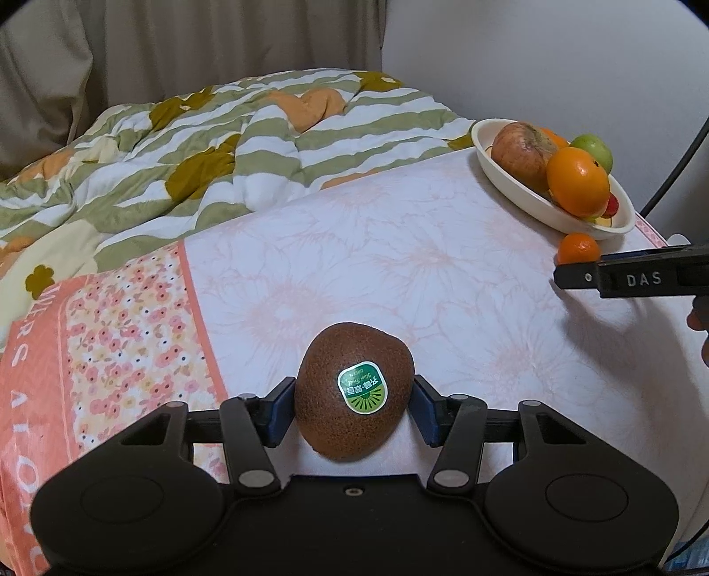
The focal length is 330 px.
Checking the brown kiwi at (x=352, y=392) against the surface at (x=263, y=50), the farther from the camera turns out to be the surface at (x=263, y=50).
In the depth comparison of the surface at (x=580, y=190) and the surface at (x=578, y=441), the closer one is the surface at (x=578, y=441).
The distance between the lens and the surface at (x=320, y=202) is 25.2 centimetres.
